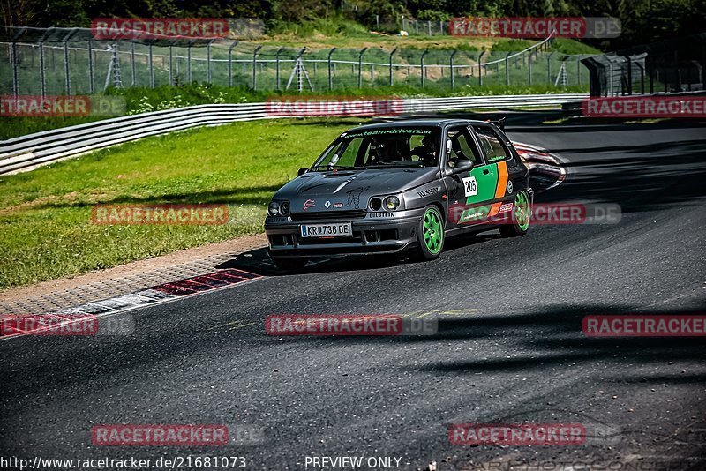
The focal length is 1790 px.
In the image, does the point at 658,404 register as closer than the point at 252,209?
Yes

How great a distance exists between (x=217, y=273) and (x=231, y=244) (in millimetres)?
4513

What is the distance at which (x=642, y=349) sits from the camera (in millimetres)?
11672

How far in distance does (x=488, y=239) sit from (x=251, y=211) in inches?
347

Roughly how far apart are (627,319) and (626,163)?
78.4 ft

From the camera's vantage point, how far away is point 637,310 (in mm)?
13578

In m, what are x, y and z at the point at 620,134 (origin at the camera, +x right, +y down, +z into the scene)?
(7.71, -2.91, 51.44)

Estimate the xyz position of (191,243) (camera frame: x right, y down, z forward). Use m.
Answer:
(-2.25, 0.12, 24.89)

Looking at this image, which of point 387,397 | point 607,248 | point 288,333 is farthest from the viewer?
point 607,248

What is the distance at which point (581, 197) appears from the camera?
28.0m

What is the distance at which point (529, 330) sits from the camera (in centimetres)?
1287

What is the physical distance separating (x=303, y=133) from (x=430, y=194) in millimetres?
43515

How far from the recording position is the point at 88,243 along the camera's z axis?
2556 centimetres

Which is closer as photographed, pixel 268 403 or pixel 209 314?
pixel 268 403

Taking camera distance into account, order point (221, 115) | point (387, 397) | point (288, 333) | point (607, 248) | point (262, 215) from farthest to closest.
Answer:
point (221, 115) → point (262, 215) → point (607, 248) → point (288, 333) → point (387, 397)

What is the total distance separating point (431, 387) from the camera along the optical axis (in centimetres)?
1055

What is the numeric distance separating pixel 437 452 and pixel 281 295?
8.33 metres

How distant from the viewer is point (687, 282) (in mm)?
15281

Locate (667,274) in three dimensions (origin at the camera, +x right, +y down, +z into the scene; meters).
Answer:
(2.82, 0.35, 16.02)

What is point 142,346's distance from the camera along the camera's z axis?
13609 millimetres

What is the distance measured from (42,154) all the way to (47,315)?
33174 mm

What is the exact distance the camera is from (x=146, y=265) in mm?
22016

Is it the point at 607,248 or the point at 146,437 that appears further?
the point at 607,248
